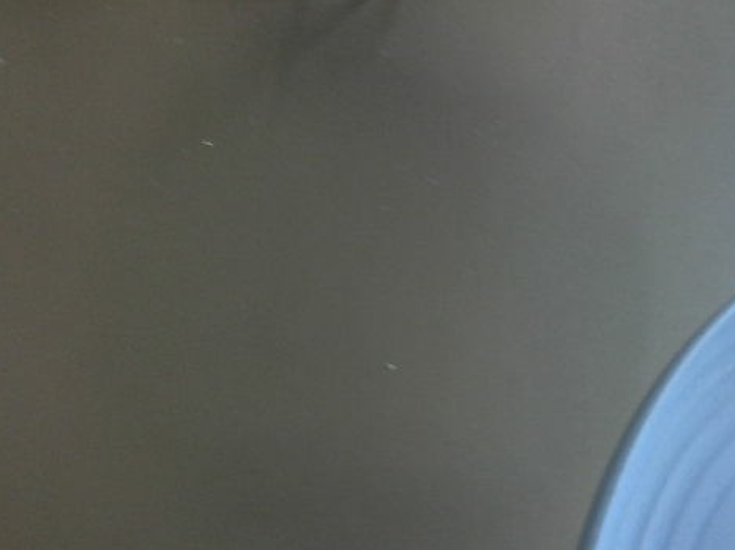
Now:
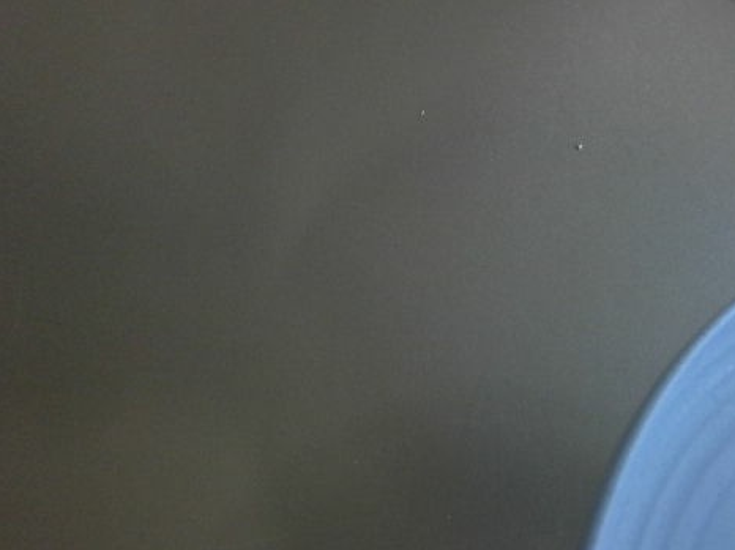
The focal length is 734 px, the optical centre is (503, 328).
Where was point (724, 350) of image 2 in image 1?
moved
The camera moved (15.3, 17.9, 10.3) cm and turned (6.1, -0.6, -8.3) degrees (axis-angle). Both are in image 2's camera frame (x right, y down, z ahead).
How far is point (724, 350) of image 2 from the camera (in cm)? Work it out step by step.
In image 1: it moved, so can't triangulate
Estimated depth ≈ 18.7 cm
